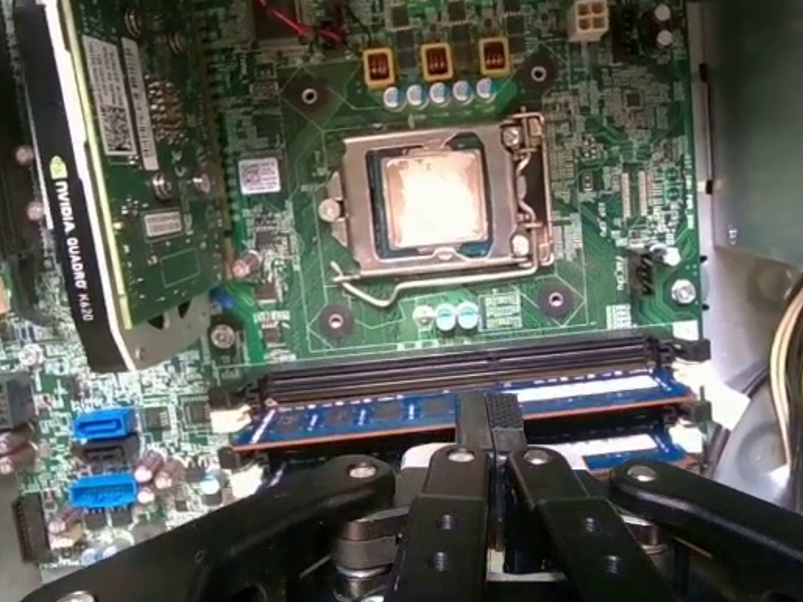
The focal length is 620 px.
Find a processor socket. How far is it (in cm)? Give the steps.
Pixel: (442, 198)
Edge pixels: (331, 227), (549, 196)
Apparent size = √((549 - 331)² + (227 - 196)²) = 220 px
Actual size ≈ 7.3 cm
Depth = focal length · actual size / apparent size = 620 · 7.3 / 220 = 20.6 cm
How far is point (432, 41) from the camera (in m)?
0.20
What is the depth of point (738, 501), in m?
0.10
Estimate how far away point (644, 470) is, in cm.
11.5
